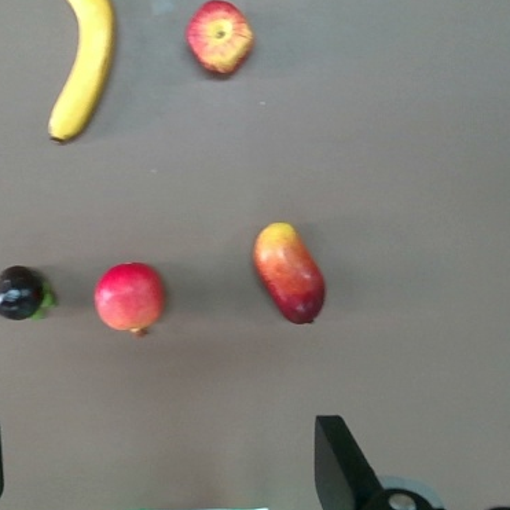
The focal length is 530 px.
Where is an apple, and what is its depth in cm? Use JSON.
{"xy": [220, 36], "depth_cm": 54.7}
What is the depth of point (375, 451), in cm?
68.2
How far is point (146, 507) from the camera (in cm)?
70.3
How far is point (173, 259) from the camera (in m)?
0.643
